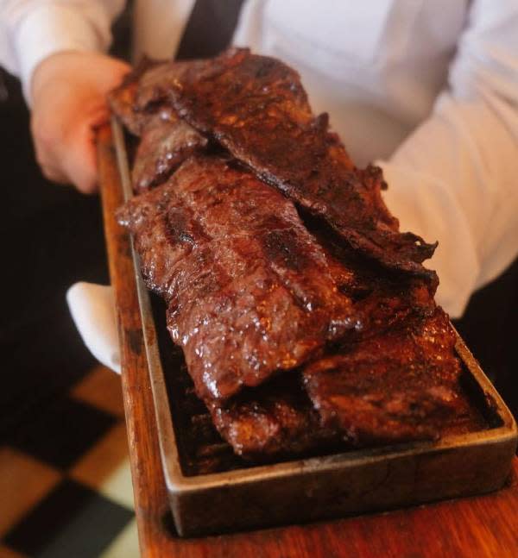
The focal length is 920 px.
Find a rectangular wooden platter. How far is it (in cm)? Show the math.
Location: (326, 471)
Edge pixels: (157, 426), (499, 485)
Size in the image = √((499 - 157)² + (485 - 426)²) = 347 px
Actual size ≈ 17.9 cm
Distance = focal length · actual size / size in the image = 920 · 17.9 / 347 = 47.5 cm
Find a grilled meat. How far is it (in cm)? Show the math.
Location: (283, 272)
Edge pixels: (162, 65), (390, 442)
Size in the image = √((390 - 162)² + (442 - 65)²) = 441 px
Actual size ≈ 24.9 cm
Distance = focal length · actual size / size in the image = 920 · 24.9 / 441 = 51.9 cm
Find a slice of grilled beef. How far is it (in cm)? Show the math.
Location: (292, 150)
Edge pixels: (191, 65), (434, 277)
Size in the image = √((434 - 191)² + (277 - 65)²) = 322 px
Actual size ≈ 21.5 cm
Distance = focal length · actual size / size in the image = 920 · 21.5 / 322 = 61.4 cm
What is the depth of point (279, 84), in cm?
66.4
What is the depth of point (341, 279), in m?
0.52
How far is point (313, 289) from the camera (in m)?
0.50
